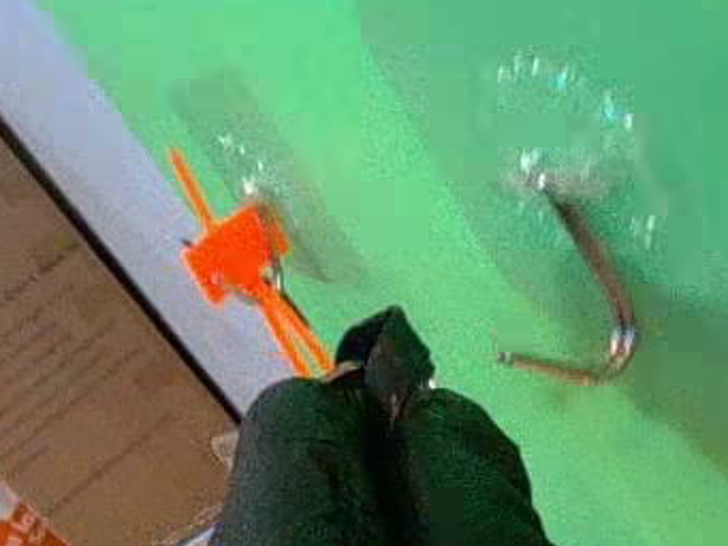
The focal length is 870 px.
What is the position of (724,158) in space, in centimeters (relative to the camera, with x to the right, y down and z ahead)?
(3.3, -1.0, 8.2)

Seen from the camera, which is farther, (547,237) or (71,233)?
(71,233)

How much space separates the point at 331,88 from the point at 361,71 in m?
0.012

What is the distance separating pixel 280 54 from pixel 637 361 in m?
0.074

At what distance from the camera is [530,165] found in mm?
105

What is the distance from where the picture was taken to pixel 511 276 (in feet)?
0.408

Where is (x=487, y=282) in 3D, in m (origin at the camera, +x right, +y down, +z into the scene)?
(0.018, 0.002, 0.132)

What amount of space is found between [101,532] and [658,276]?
2.001 ft

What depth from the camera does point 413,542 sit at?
6.8cm

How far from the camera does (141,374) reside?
61.7 centimetres

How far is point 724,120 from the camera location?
0.080m

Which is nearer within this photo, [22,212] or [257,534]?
[257,534]

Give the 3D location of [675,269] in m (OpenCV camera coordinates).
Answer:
(0.033, 0.000, 0.096)

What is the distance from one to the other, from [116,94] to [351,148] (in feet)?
0.444

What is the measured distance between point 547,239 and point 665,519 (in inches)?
2.12

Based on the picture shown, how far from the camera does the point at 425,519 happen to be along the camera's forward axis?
0.070 m

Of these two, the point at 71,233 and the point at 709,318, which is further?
the point at 71,233

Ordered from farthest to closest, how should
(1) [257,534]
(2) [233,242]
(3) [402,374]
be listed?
(2) [233,242]
(3) [402,374]
(1) [257,534]

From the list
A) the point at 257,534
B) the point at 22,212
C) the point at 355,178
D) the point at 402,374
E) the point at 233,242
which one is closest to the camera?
the point at 257,534

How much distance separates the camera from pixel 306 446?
7.4 centimetres

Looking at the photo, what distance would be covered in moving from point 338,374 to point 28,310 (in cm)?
53.9

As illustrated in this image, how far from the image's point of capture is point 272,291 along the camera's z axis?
0.198 m

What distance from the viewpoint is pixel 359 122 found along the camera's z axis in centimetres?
13.4
